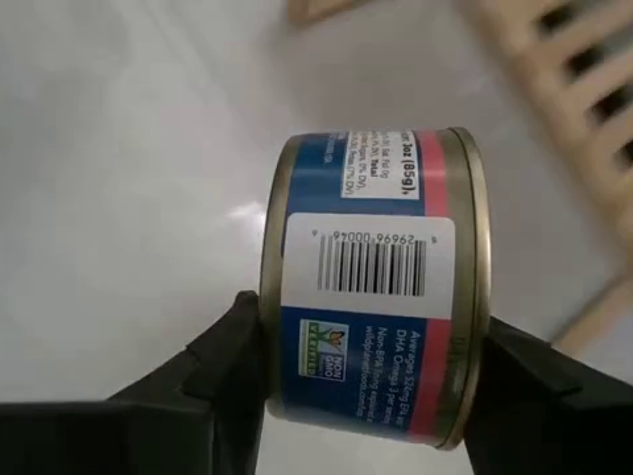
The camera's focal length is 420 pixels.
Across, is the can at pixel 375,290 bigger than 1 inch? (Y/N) Y
